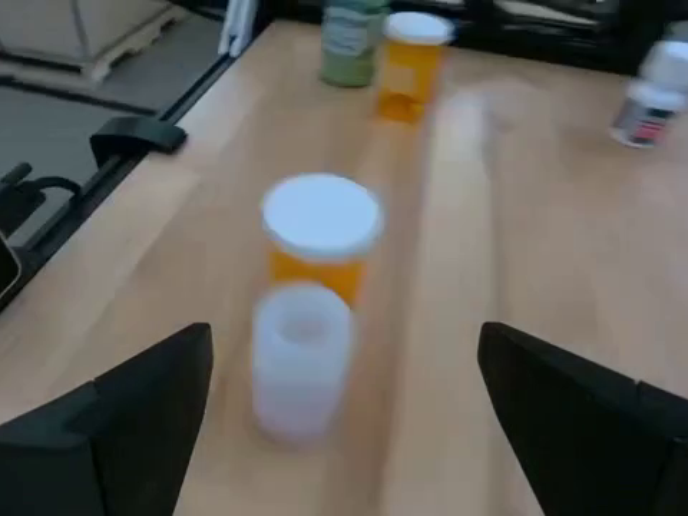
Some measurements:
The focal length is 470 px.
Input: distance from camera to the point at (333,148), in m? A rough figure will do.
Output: 0.32 meters.
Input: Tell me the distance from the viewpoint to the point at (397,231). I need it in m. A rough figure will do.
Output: 0.27 meters.
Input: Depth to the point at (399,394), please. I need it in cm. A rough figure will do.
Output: 20 centimeters.
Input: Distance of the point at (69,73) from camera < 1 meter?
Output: No.
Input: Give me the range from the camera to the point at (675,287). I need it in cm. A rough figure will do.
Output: 27 centimeters.
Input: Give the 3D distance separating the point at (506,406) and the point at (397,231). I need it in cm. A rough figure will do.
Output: 18 centimeters.
